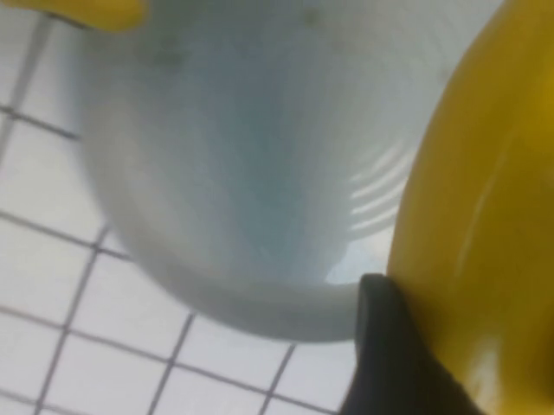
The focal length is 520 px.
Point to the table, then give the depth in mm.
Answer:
[43, 181], 214 mm

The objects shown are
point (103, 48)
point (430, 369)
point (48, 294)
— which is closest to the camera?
point (430, 369)

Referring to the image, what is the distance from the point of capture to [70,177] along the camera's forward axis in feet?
0.704

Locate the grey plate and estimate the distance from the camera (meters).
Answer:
[241,173], 0.217 meters

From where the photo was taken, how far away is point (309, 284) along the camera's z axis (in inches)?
9.14

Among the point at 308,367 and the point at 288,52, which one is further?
the point at 308,367

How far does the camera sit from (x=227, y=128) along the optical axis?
21.2 centimetres

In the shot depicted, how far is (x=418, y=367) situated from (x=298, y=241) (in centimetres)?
15.0

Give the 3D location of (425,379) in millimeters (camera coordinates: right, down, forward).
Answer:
(21, 23, 74)

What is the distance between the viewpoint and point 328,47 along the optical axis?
20.6 cm

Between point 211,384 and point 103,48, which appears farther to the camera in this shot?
point 211,384

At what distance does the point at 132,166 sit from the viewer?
0.213 metres

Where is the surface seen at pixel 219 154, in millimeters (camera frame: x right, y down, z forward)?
(-23, -26, 214)

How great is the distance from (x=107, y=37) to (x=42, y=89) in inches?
1.31

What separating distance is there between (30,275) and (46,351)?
36mm

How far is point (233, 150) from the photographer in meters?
0.214

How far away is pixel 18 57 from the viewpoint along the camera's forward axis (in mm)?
201

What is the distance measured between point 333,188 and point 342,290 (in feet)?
0.152

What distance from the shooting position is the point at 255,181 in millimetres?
218
